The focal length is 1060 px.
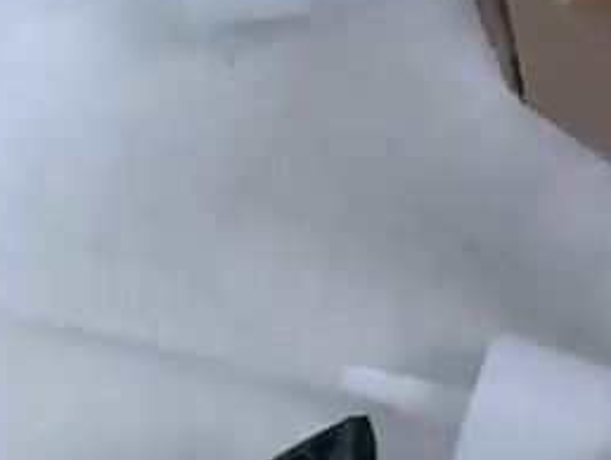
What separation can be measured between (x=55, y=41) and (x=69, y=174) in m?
0.022

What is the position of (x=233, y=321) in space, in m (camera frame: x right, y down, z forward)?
(-0.011, 0.014, 0.165)

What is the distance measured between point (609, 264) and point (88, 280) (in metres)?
0.081

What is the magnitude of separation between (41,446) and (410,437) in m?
0.058

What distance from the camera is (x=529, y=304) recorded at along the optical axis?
15.4 centimetres

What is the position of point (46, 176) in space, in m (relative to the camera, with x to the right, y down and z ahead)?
(-0.041, -0.008, 0.179)

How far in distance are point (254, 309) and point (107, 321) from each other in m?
0.024

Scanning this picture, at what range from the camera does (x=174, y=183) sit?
0.172 metres

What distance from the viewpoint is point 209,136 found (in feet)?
0.565

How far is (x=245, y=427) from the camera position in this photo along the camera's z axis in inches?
6.32

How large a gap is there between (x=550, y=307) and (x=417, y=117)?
0.117 ft

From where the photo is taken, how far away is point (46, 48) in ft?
0.604

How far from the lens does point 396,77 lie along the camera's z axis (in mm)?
167

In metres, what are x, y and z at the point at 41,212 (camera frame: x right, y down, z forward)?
(-0.041, -0.002, 0.178)

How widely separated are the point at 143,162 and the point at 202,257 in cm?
1.8

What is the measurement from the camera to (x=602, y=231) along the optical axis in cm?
15.4

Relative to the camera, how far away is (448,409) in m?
0.154

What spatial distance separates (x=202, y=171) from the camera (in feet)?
0.562
